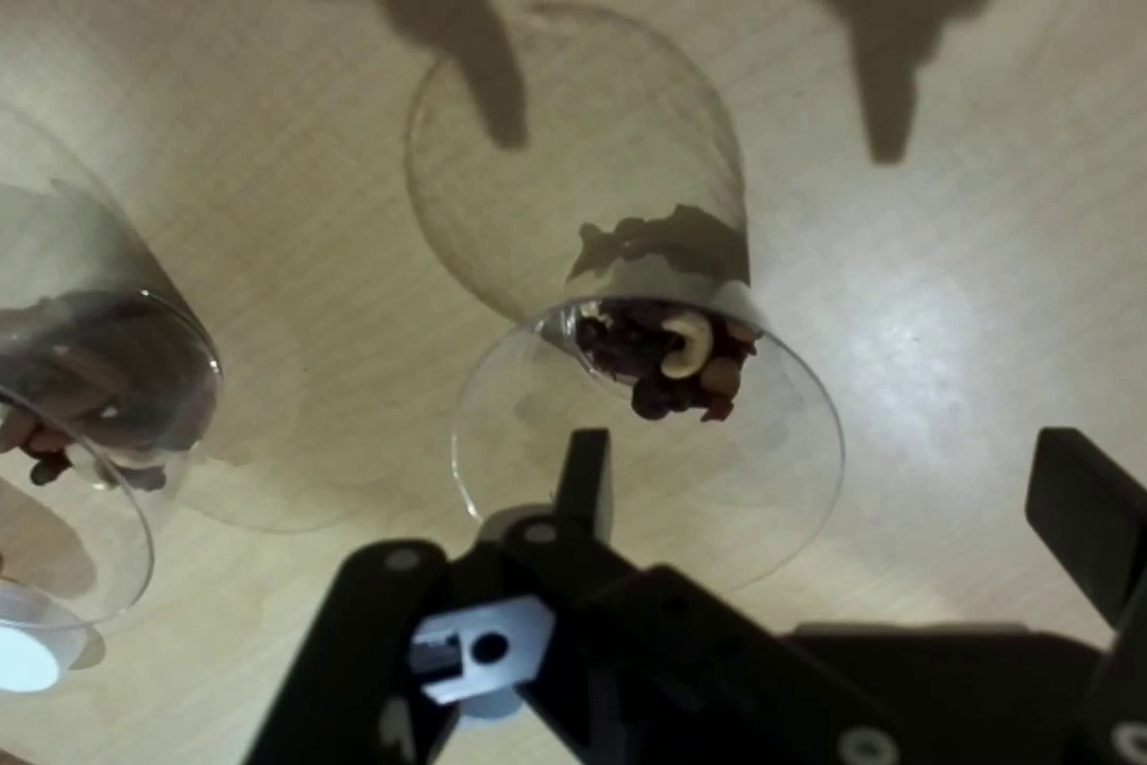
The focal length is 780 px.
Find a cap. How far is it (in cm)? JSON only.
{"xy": [40, 646], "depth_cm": 30.3}
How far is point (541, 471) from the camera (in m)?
0.268
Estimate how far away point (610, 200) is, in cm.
21.5
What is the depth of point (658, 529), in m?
0.281
